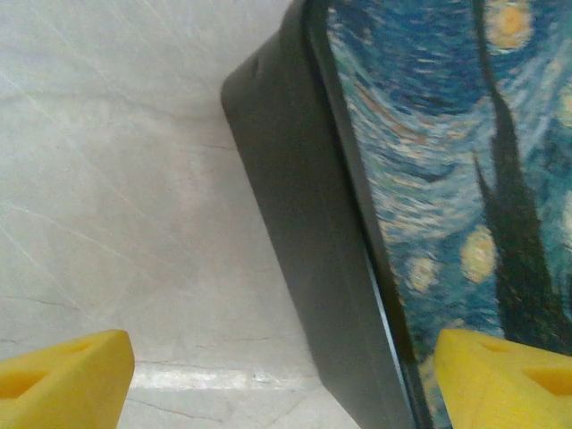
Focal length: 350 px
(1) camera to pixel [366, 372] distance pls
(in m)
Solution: around 0.116 metres
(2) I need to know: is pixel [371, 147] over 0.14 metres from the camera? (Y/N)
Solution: N
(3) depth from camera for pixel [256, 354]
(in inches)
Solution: around 6.8 inches
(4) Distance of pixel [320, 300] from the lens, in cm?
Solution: around 13.3 centimetres
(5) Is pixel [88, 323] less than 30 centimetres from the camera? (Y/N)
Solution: Y
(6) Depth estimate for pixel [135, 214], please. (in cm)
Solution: around 14.2 centimetres
